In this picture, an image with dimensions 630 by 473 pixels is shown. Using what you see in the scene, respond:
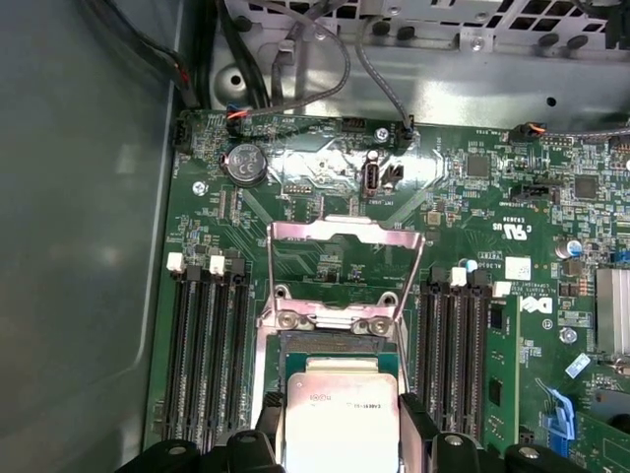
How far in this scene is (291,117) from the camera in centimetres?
21.1

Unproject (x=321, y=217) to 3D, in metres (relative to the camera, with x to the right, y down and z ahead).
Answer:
(0.003, -0.013, 0.204)

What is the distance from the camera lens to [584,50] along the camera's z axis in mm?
229

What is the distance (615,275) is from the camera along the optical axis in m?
0.189

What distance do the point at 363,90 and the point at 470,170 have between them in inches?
3.02

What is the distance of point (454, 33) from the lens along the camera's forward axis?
0.227 meters

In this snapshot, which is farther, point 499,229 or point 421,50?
point 421,50

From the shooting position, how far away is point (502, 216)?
0.204m

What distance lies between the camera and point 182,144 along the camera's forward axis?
0.651ft

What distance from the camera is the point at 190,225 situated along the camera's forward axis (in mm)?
204

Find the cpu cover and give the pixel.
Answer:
(345, 234)

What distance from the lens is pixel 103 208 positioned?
150 mm

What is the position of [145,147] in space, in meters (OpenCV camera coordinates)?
(-0.080, -0.044, 0.181)

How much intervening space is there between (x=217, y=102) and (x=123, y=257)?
0.110 meters

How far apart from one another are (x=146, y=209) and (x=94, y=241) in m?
0.045

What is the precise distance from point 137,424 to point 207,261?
0.284 feet

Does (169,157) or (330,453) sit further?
(169,157)

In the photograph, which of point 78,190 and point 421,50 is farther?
point 421,50
